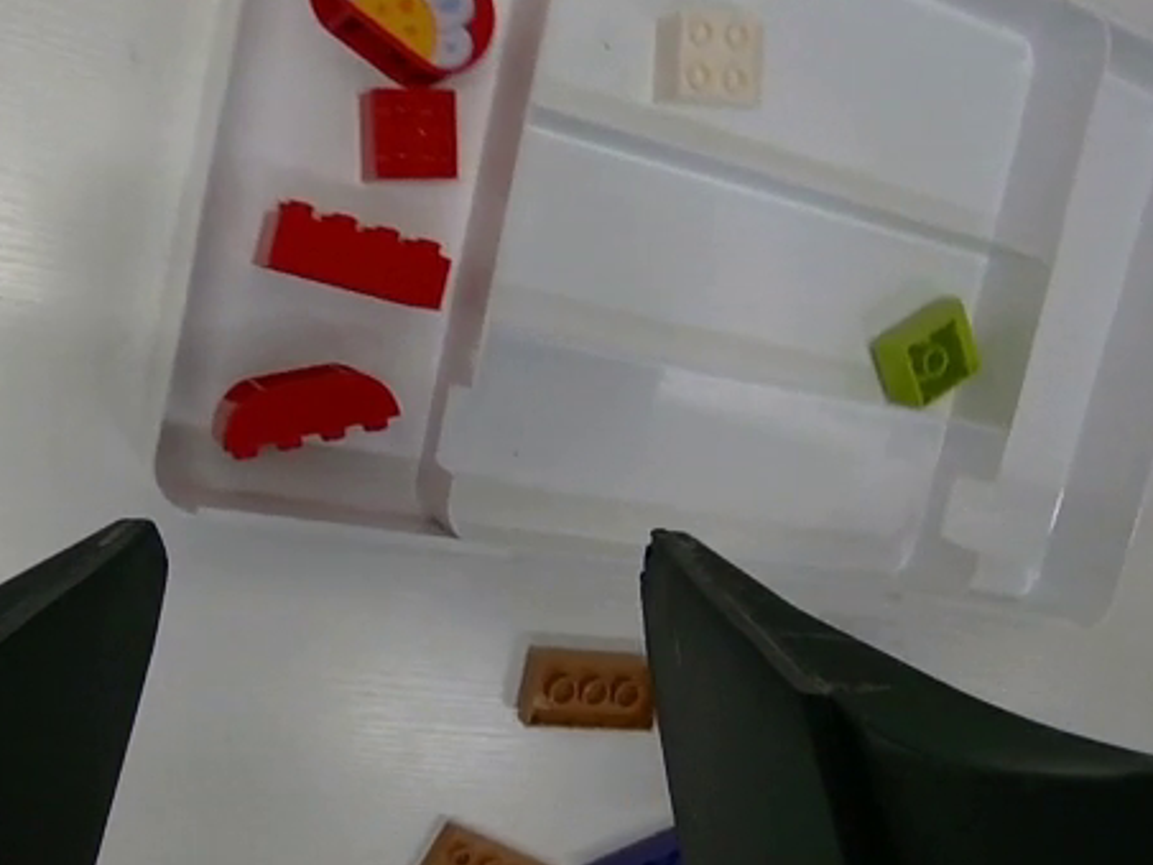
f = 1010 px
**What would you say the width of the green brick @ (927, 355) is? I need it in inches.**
1.8 in

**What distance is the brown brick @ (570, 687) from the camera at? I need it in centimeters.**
43.0 cm

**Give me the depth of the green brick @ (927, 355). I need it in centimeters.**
44.3 cm

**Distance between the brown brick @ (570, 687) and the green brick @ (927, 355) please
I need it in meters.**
0.216 m

